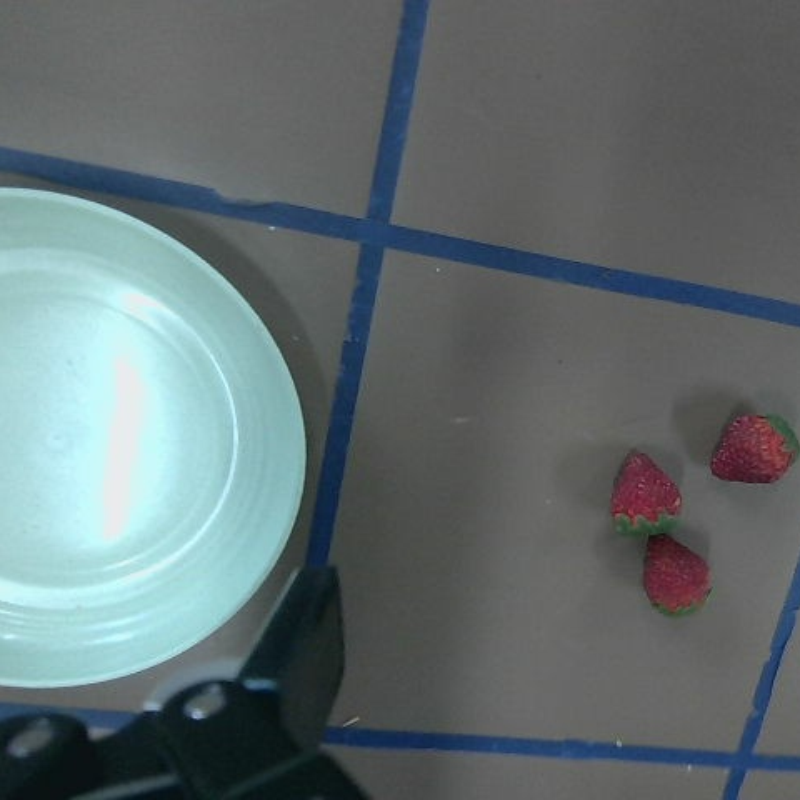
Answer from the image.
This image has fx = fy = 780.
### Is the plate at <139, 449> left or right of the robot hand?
left

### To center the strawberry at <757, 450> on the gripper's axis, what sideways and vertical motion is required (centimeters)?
right 9.0 cm; down 2.2 cm

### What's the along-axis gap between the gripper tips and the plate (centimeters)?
about 15.2 cm

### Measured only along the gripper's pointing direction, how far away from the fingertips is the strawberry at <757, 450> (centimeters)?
about 18.4 cm

